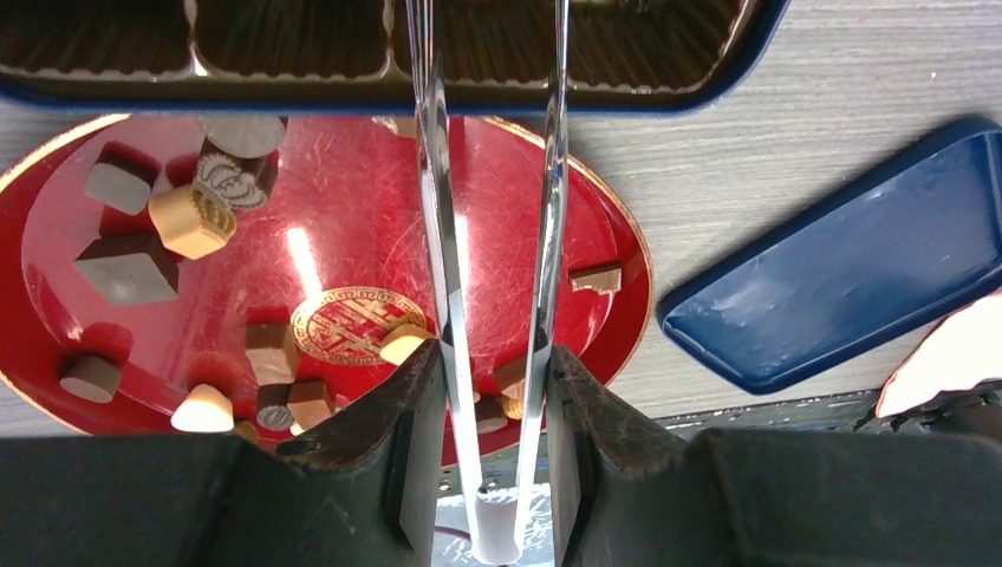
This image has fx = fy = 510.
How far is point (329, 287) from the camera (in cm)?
24.6
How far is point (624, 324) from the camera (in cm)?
28.7
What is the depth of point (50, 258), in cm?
20.6
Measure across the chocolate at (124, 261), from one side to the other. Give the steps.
True size: about 2.8 cm
Edge pixels: (122, 237), (130, 304)
Size in the image = sqrt((130 - 122)^2 + (304 - 237)^2) = 67 px
